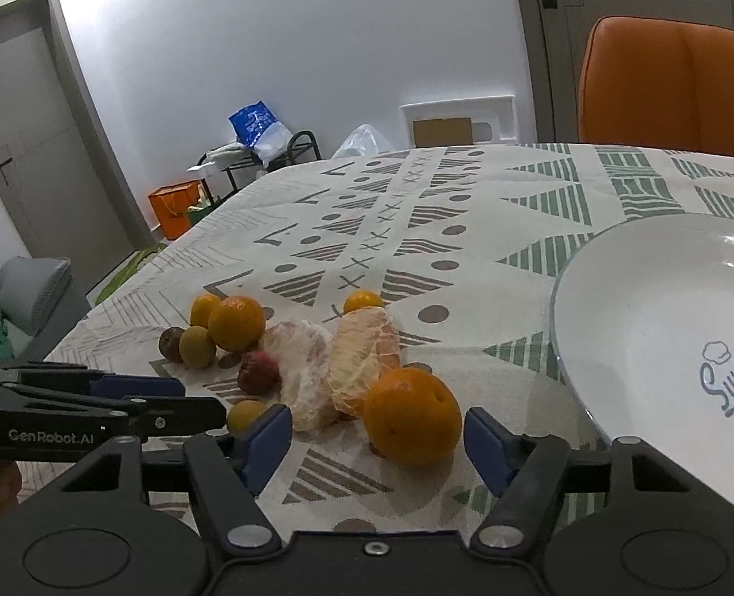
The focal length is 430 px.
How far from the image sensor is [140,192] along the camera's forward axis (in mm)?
2498

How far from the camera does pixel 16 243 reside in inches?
72.22

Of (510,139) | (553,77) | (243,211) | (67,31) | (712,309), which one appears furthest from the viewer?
(67,31)

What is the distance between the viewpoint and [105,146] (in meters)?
2.200

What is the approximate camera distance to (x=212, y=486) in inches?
2.70

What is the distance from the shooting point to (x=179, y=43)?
178.7 centimetres

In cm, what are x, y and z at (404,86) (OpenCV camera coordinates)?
(14.9, -86.7, 159.7)

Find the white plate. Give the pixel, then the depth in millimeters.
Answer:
[709,299], 189 millimeters

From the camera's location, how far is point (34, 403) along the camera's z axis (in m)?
0.121

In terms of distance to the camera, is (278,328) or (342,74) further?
(342,74)

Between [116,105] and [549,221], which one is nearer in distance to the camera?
[549,221]

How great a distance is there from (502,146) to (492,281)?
268 mm

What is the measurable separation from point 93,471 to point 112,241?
2.926 metres

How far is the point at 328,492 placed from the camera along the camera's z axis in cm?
17.5

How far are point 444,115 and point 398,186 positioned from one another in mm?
1337

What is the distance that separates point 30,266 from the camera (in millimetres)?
1343

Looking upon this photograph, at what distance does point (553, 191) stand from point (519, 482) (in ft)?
1.069

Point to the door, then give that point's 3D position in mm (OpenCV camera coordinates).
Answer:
(38,122), at (-1968, -1065, 1829)

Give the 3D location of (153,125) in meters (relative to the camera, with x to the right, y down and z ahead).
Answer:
(-1.288, -1.044, 2.202)
